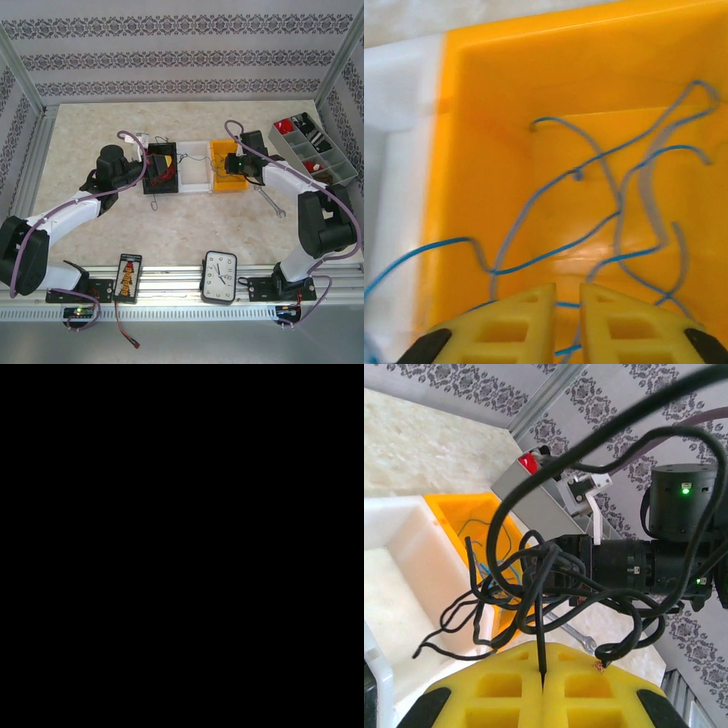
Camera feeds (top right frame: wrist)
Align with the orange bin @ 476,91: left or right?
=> left
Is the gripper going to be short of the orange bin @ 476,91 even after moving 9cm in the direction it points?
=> no
